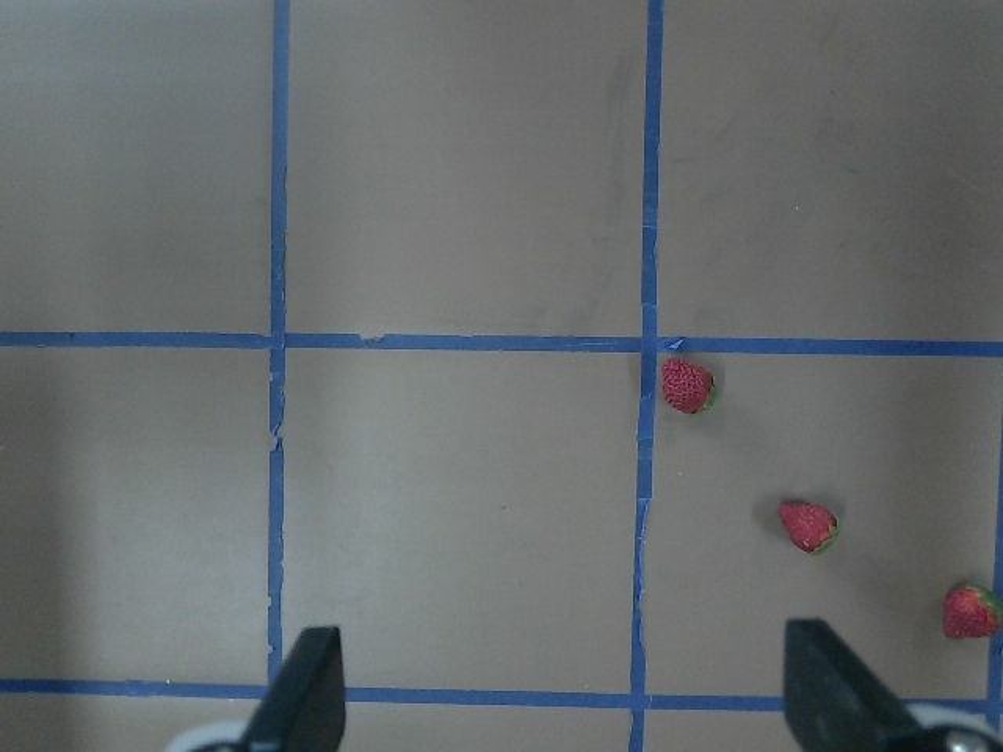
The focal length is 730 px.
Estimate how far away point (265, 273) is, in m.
0.479
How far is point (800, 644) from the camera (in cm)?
13.8
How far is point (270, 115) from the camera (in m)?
0.474
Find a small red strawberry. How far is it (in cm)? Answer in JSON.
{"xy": [812, 525], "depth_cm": 45.5}
